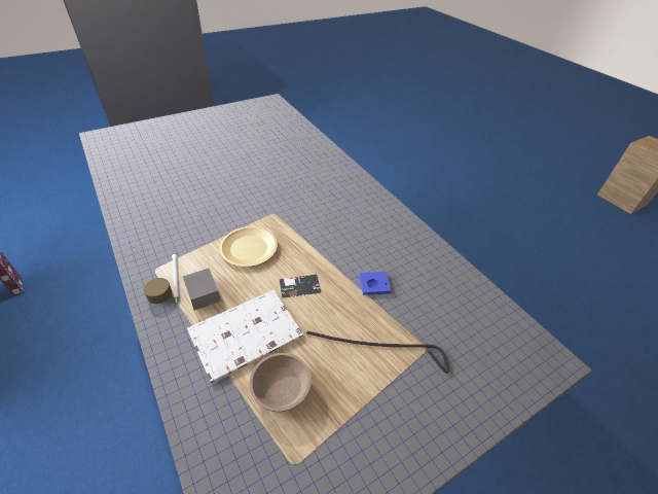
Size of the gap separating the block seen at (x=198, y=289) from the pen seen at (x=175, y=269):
1.5 centimetres
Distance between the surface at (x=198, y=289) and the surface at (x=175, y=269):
11.2 centimetres
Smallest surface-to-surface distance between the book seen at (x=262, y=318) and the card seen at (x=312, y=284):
1.0 centimetres
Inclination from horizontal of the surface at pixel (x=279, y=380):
0 deg
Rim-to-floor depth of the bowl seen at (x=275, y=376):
2.1 centimetres
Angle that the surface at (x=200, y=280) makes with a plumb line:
90 deg
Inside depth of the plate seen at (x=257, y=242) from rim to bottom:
0.8 centimetres
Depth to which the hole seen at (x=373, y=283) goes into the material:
0.8 centimetres
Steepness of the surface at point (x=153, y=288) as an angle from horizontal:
0 deg
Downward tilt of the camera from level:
44 deg
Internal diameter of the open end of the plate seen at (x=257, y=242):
12.5 centimetres
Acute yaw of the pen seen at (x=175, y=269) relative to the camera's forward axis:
20 deg
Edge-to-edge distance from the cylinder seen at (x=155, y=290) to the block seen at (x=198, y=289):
2.9 centimetres
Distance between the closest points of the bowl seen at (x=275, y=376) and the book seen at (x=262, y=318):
2.2 centimetres
